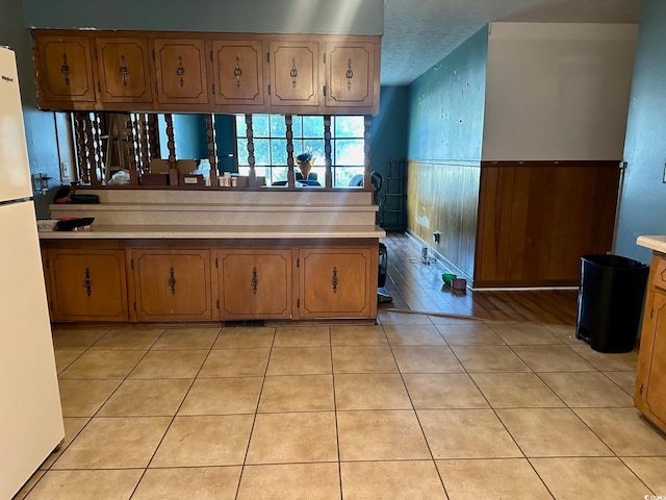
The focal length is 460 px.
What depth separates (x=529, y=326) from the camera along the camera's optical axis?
148 inches

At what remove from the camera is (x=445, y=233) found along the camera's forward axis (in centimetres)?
604

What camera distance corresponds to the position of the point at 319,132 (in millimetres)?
9438

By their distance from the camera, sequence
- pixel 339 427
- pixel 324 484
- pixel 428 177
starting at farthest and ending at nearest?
pixel 428 177 → pixel 339 427 → pixel 324 484

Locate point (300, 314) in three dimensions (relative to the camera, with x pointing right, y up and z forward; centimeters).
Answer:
(-26, -51, 367)

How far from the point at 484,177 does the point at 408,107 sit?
4.41m

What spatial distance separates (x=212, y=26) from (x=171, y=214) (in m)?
1.51

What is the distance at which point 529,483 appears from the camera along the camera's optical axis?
1937 millimetres

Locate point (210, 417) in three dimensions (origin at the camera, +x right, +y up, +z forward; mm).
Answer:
(-649, -886, 2436)

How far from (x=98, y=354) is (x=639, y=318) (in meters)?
3.80

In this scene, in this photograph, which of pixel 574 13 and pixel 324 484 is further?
pixel 574 13

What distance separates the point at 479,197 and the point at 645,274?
6.31 ft

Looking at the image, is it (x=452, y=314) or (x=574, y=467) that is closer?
(x=574, y=467)

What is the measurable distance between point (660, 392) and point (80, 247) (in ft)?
12.3

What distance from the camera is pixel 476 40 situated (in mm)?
4816

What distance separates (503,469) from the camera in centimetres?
203

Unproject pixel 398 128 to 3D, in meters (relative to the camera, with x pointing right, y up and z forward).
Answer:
(1.27, 2.37, 8.96)

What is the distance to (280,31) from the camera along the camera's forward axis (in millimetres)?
3521

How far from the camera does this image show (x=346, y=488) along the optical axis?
6.26ft

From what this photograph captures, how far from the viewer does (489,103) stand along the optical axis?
4605mm

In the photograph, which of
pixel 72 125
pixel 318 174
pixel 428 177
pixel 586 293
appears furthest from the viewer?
pixel 318 174

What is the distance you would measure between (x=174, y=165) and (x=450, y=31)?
3.12 m

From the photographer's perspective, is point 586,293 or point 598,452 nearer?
point 598,452
